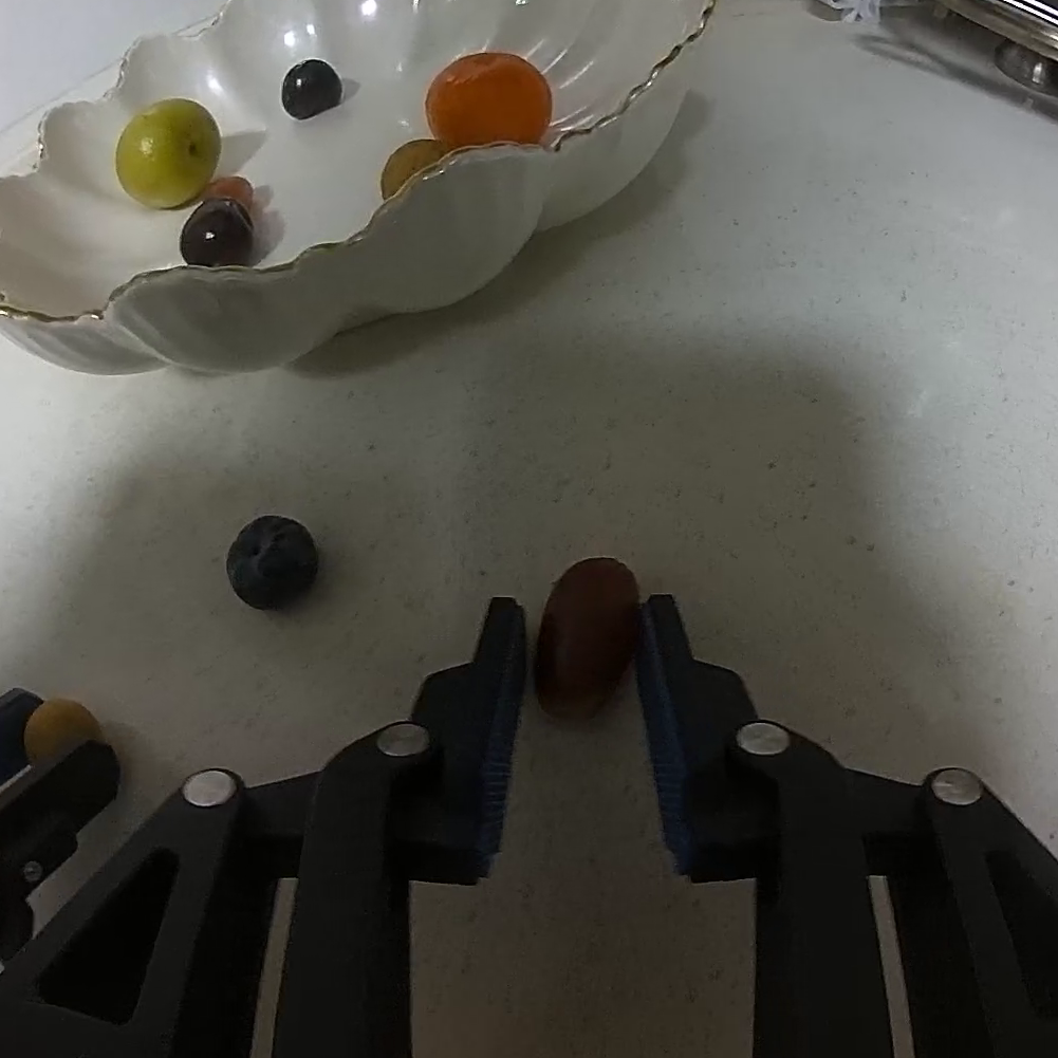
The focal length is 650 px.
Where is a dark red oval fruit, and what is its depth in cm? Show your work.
Position in the image: (588, 650)
Endpoints: (571, 721), (602, 557)
Span in pixels = √((602 - 571)² + (721 - 557)²) = 167 px
Real span ≈ 3.2 cm
Distance = focal length × real span / span in pixels = 650 × 3.2 / 167 = 12.5 cm
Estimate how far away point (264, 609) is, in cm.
13.4
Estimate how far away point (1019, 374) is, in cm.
16.0
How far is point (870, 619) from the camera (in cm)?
12.6
